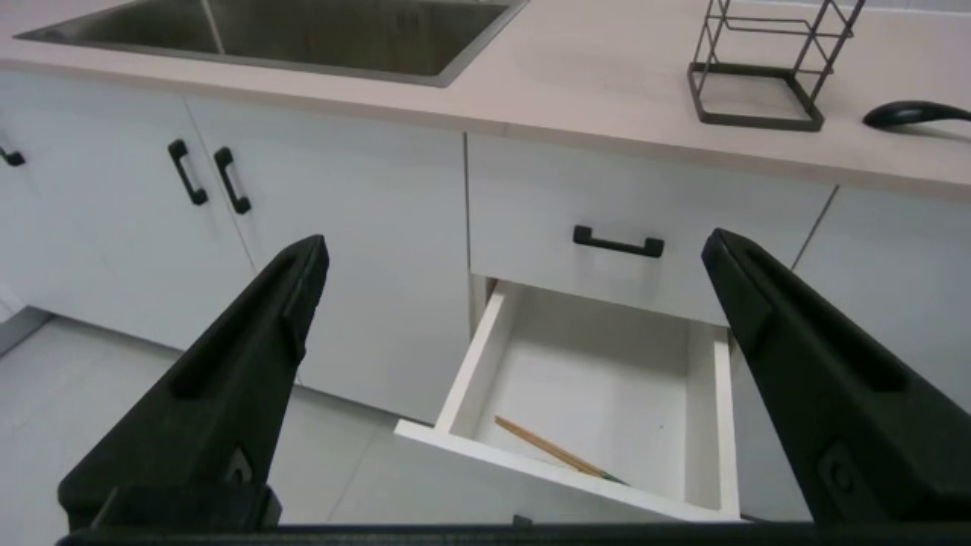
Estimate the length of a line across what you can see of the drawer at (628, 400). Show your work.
True size ≈ 33.8 cm
Opposite edges: (446, 403), (730, 399)
Size in pixels = √((730 − 446)² + (403 − 399)²) = 284 px
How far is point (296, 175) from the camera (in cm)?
66.5
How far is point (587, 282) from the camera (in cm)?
64.1
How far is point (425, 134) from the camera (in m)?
0.566
